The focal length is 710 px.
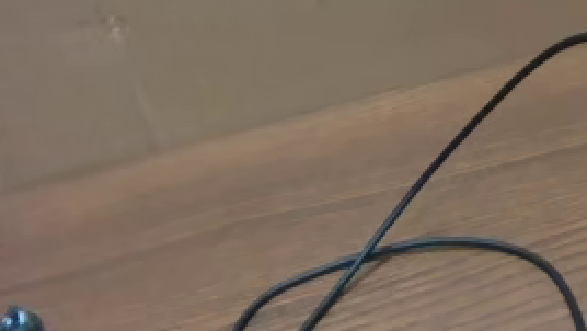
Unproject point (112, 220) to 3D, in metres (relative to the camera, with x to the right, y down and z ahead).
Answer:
(-0.133, 0.039, 0.578)

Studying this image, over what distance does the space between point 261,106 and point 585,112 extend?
283 mm

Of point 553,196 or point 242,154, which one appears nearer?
point 553,196

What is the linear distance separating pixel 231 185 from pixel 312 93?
0.12 meters

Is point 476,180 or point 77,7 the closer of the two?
point 476,180

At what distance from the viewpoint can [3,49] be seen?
631 millimetres

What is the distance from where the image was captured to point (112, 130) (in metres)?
0.66

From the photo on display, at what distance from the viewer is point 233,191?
55.6 centimetres

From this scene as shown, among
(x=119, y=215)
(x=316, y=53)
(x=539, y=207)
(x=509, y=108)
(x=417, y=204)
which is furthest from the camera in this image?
(x=316, y=53)

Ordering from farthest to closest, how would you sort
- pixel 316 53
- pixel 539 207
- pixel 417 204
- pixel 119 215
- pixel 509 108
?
pixel 316 53, pixel 119 215, pixel 509 108, pixel 417 204, pixel 539 207

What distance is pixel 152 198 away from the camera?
0.59 meters

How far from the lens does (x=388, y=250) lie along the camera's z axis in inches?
16.94

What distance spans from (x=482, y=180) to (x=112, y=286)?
25.0 cm

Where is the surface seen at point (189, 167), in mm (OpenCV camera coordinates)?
(-82, 0, 615)

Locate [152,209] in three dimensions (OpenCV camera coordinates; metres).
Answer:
(-0.103, 0.031, 0.573)

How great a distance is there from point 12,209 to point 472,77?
15.95 inches

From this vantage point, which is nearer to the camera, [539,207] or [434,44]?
[539,207]

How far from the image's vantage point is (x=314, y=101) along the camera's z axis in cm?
63.9

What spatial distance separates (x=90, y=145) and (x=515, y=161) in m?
0.38

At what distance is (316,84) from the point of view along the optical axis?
631mm

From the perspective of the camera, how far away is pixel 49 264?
21.55 inches

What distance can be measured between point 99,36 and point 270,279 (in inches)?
11.40

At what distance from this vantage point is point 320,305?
0.40 meters
